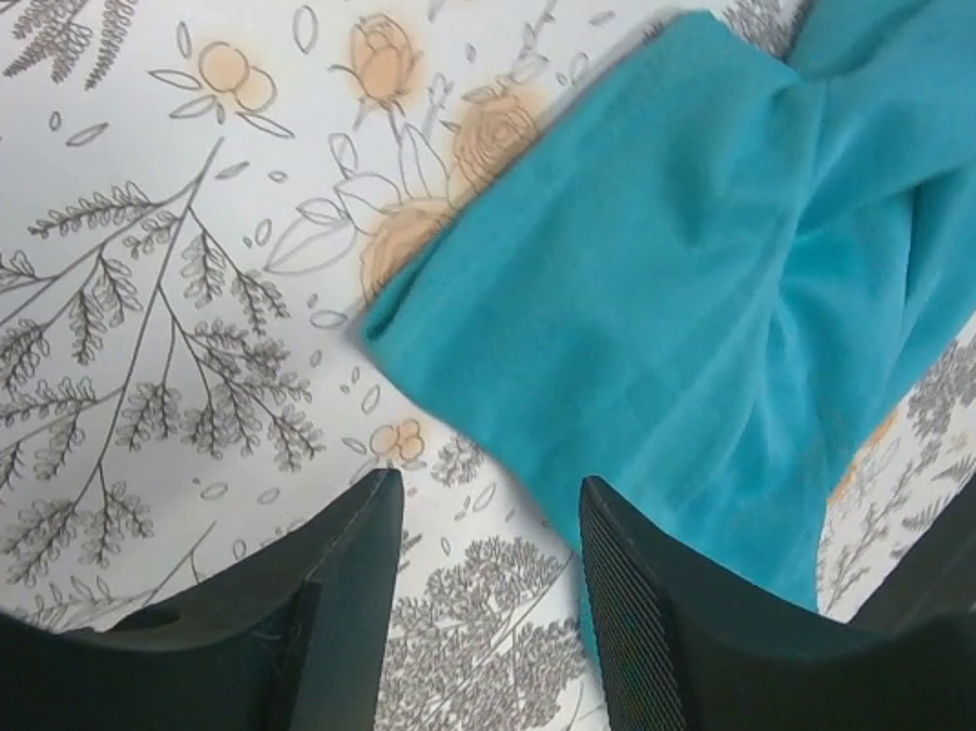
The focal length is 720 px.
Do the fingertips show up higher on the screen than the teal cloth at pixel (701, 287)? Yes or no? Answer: No
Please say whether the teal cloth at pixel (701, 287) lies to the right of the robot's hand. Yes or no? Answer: Yes
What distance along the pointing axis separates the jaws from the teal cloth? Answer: 7.8 centimeters
